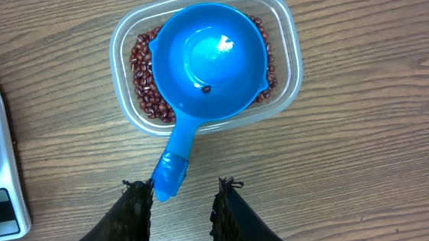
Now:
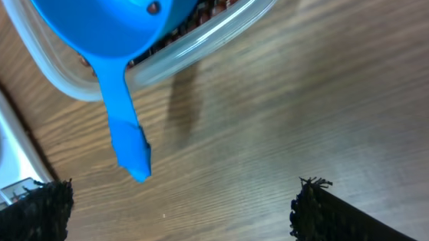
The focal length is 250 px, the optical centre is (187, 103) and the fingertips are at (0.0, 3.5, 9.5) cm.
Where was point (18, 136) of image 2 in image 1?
[7, 144]
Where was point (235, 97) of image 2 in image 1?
[222, 153]
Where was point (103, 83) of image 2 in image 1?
[178, 128]
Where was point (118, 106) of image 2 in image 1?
[180, 144]
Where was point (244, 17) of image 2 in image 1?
[263, 116]
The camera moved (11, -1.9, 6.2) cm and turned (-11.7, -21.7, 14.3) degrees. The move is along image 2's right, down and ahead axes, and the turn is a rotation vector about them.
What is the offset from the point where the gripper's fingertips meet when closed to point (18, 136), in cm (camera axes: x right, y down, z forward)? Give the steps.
Same point in image 1: (7, 144)
Lens distortion: small
Without the rotation = (7, 144) rotated by (11.7, 21.7, -14.3) degrees = (133, 115)
Disparity in x = 133 - 18 = 115 px
Pixels from centre = 133 - 187 = -54 px
Depth = (focal length * move right - pixels from centre * move ahead) / disparity = (250 * 11 - (-54) * 6.2) / 115 = (2750 - (-334.8)) / 115 = 3084.8 / 115 = 26.8 cm
Right of the camera ~ -18.3 cm
Down from the camera ~ 3.5 cm
From the fingertips = (right, down, depth) - fingertips = (-18.3, 3.5, 26.8) - (0.0, 3.5, 9.5) = (-18.3, 0.0, 17.3) cm
Between the fingers? no
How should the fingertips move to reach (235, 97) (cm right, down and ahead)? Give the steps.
Same point in image 1: (222, 153)
Lens distortion: small
Without the rotation = (222, 153) rotated by (11.7, 21.7, -14.3) degrees = (334, 80)
Disparity in x = 334 - 235 = 99 px
Pixels from centre = 334 - 187 = 147 px
Depth = (focal length * move right - pixels from centre * move ahead) / disparity = (250 * 11 - 147 * 6.2) / 99 = (2750 - 911.4) / 99 = 1838.6 / 99 = 18.6 cm
Right of the camera = (x - centre x) * depth / focal length = (235 - 187) * 18.6 / 250 = 3.6 cm
Down from the camera = (y - centre y) * depth / focal length = (97 - 103) * 18.6 / 250 = -0.4 cm
From the fingertips = (right, down, depth) - fingertips = (3.6, -0.4, 18.6) - (0.0, 3.5, 9.5) = (3.6, -3.9, 9.1) cm
Between the fingers? no
